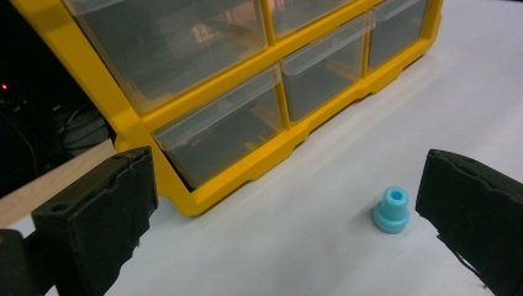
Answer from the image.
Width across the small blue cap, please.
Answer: 2.5 cm.
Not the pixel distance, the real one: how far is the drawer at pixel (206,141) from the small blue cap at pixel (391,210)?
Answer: 15.8 cm.
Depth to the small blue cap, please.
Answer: 20.1 cm.
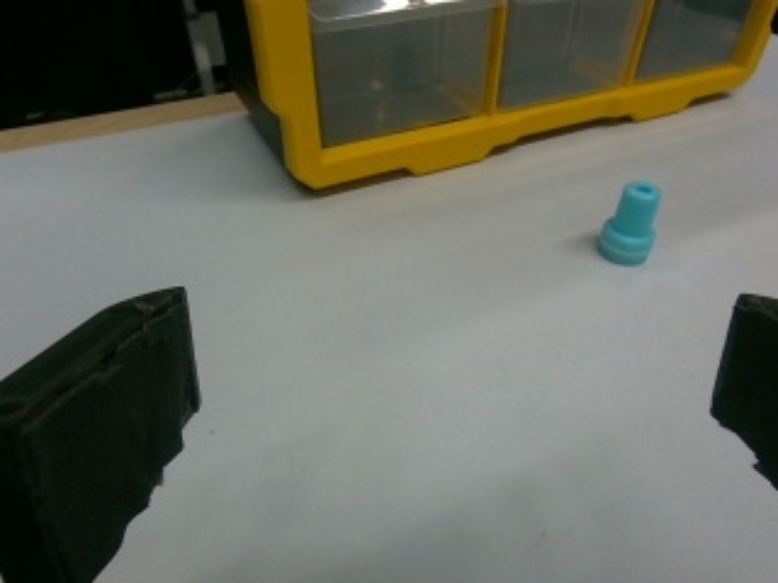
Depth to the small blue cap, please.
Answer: 26.2 cm.
